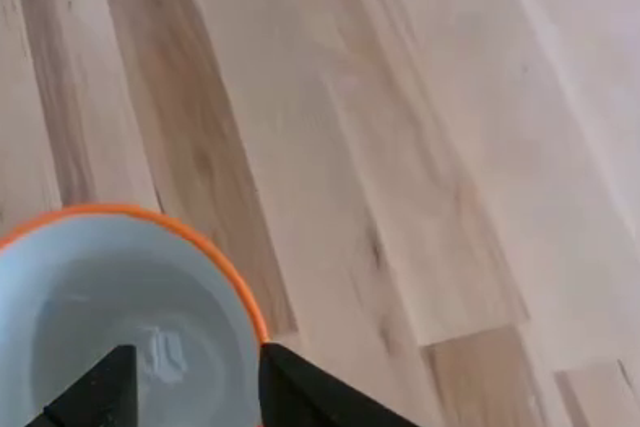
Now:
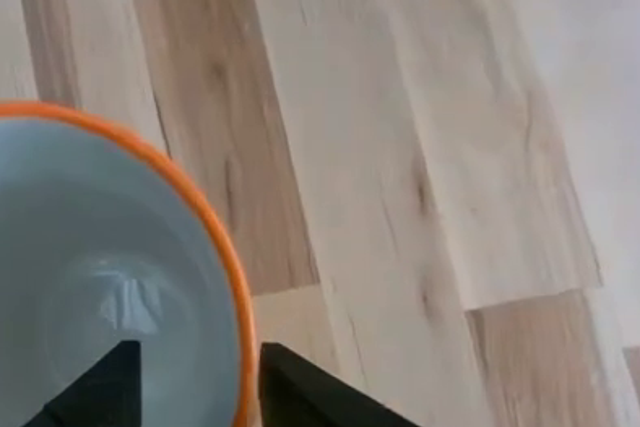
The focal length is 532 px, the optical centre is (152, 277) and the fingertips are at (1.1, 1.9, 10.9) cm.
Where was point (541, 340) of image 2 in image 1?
[485, 368]
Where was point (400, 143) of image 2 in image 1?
[356, 215]
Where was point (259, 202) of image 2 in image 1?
[243, 265]
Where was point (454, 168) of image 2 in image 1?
[401, 233]
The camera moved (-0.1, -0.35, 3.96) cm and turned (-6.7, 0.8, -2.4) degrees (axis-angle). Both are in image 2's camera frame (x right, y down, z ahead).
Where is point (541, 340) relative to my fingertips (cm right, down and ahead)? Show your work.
In image 1: (485, 368)
Lens distortion: small
With the camera's turn undone = (485, 368) rotated by (6.7, -0.8, 2.4) degrees = (467, 318)
Disparity in x = 467 − 541 = -74 px
Pixels from centre = 467 − 152 = 315 px
Depth = (focal length × move right − pixels from centre × move ahead) / disparity = (532 × (-0.1) − 315 × 3.96) / (-74) = (-53.2 − 1247.4) / (-74) = -1300.6 / (-74) = 17.6 cm
Right of the camera = (x − centre x) × depth / focal length = (541 − 152) × 17.6 / 532 = 12.9 cm
Down from the camera = (y − centre y) × depth / focal length = (340 − 277) × 17.6 / 532 = 2.1 cm
Offset = (right, down, depth) − fingertips = (12.9, 2.1, 17.6) − (1.1, 1.9, 10.9) = (11.8, 0.2, 6.7) cm
Between the fingers? no
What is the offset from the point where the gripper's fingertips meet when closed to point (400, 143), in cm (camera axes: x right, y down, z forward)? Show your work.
In image 1: (356, 215)
Lens distortion: small
With the camera's turn undone = (356, 215) rotated by (6.7, -0.8, 2.4) degrees = (355, 160)
Disparity in x = 355 − 400 = -45 px
Pixels from centre = 355 − 152 = 203 px
Depth = (focal length × move right − pixels from centre × move ahead) / disparity = (532 × (-0.1) − 203 × 3.96) / (-45) = (-53.2 − 803.88) / (-45) = -857.08 / (-45) = 19.0 cm
Right of the camera = (x − centre x) × depth / focal length = (400 − 152) × 19.0 / 532 = 8.9 cm
Down from the camera = (y − centre y) × depth / focal length = (143 − 277) × 19.0 / 532 = -4.8 cm
Offset = (right, down, depth) − fingertips = (8.9, -4.8, 19.0) − (1.1, 1.9, 10.9) = (7.8, -6.7, 8.1) cm
Between the fingers? no
